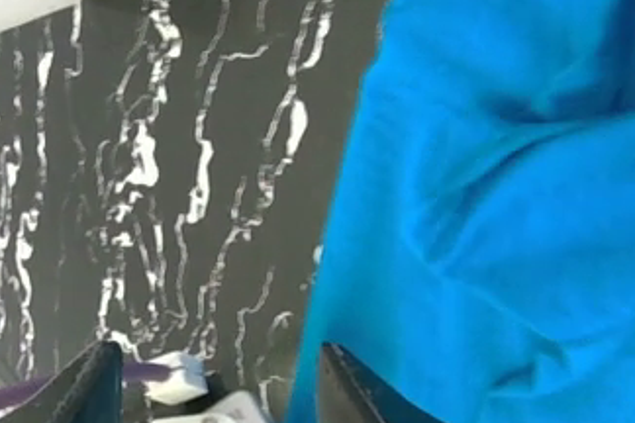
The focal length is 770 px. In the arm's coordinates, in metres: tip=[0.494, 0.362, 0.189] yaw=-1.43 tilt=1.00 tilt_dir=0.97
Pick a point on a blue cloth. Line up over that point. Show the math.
Blue cloth: at (585, 239)
Where the gripper would land: (574, 229)
Gap right in the picture: about 0.003 m
Gap up in the picture: about -0.002 m
Picture right, in the arm's axes = (cos(yaw), sin(yaw)) = (cos(-1.43), sin(-1.43)) = (0.140, -0.990)
Picture up, in the arm's axes = (-sin(yaw), cos(yaw)) = (0.990, 0.140)
Move = gap right * picture right + gap up * picture up = 0.003 * (0.140, -0.990) + (-0.002) * (0.990, 0.140) = (-0.002, -0.003) m
Goal = tip + move = (0.494, 0.362) + (-0.002, -0.003) = (0.492, 0.359) m
Length of the move = sqrt((-0.002)^2 + (-0.003)^2) = 0.004 m
Lined up to begin with (within 0.02 m)? 0.004 < 0.02, so yes
